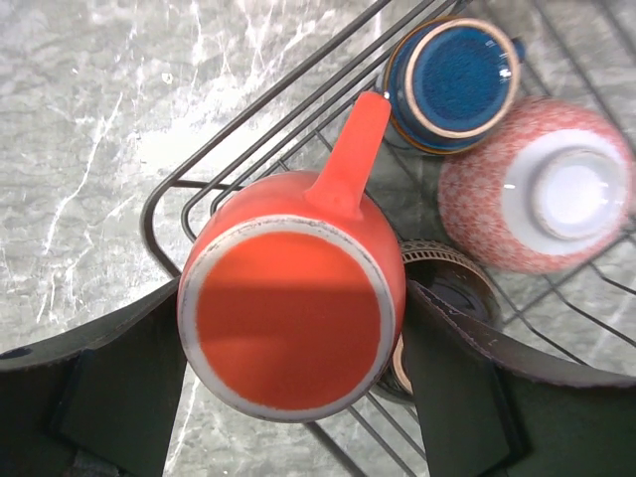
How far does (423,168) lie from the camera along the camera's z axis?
281 millimetres

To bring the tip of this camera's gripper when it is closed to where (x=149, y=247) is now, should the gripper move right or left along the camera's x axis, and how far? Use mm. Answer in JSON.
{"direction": "left", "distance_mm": 70}

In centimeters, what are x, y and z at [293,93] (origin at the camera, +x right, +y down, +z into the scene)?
(-1.6, -10.3, 27.1)

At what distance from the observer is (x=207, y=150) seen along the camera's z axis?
0.17m

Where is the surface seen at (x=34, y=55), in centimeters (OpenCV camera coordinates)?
(-19.5, -12.8, 26.5)

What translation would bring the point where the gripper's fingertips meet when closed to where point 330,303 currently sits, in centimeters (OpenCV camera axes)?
(0.9, -0.1, -4.8)

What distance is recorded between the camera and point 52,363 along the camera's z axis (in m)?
0.07

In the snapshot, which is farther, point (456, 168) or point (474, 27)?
point (456, 168)

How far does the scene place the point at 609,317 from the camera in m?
0.30

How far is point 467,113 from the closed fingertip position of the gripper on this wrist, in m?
0.11

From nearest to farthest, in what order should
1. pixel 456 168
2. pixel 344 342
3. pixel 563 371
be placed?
pixel 563 371 < pixel 344 342 < pixel 456 168

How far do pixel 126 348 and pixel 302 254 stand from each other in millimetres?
47

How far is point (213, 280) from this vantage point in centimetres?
10.2

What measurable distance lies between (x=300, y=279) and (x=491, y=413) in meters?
0.05

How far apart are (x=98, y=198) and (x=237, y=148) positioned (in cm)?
10.9

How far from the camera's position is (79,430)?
72 millimetres

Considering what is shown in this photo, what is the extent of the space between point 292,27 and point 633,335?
349 millimetres

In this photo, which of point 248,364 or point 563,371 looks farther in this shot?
point 248,364

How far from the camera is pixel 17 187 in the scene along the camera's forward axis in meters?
0.28

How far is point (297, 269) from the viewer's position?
3.91 inches

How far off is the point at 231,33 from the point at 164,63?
5.1 centimetres

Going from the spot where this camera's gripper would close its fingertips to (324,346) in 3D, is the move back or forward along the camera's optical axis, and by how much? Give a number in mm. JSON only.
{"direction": "back", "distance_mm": 45}

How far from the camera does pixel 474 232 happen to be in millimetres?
235

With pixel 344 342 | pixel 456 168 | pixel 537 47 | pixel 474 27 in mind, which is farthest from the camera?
pixel 537 47

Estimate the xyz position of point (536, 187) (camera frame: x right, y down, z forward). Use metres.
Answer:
(0.117, -0.029, 0.206)

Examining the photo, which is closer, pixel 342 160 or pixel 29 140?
pixel 342 160

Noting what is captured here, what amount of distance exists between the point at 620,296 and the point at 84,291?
1.357 feet
